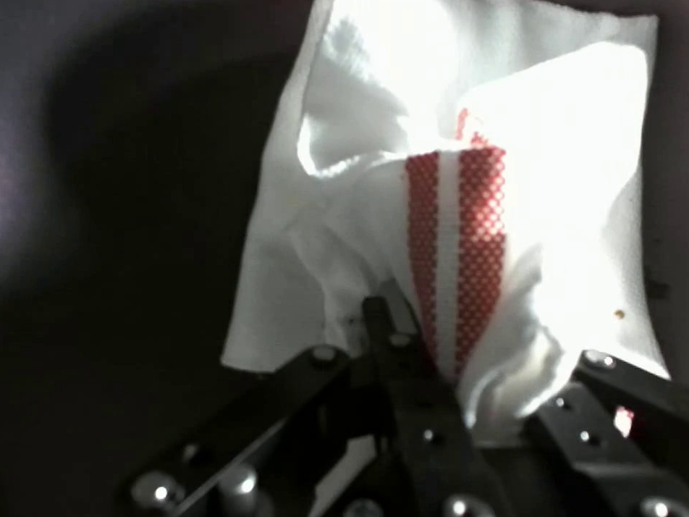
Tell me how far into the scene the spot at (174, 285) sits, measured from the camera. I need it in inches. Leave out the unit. 6.8
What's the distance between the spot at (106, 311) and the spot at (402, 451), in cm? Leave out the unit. 12.1
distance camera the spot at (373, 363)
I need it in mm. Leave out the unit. 125
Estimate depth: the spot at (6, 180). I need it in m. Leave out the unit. 0.161
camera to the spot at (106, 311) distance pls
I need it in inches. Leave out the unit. 6.7
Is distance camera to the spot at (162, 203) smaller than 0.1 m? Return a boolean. false
